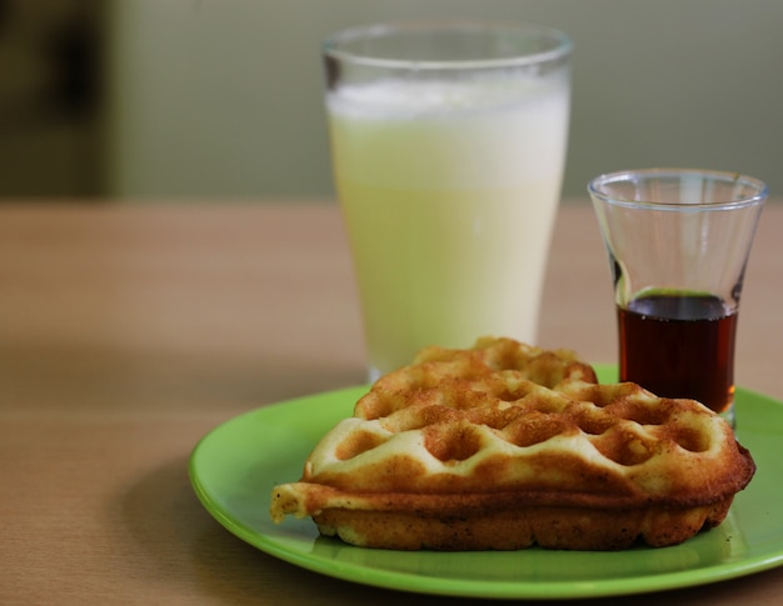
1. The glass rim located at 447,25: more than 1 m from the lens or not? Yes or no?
no
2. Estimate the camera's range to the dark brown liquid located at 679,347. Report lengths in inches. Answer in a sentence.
The depth of the dark brown liquid located at 679,347 is 21.9 in.
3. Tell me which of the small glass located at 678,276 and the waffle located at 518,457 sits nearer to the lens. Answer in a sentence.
Between the waffle located at 518,457 and the small glass located at 678,276, the nearer to the camera turns out to be the waffle.
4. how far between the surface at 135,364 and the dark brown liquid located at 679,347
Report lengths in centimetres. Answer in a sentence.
distance from the surface at 135,364 to the dark brown liquid located at 679,347 is roughly 20.3 cm
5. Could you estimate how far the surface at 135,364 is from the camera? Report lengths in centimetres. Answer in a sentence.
Looking through the camera, the surface at 135,364 is about 66.8 cm away.
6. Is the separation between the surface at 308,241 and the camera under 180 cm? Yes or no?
yes
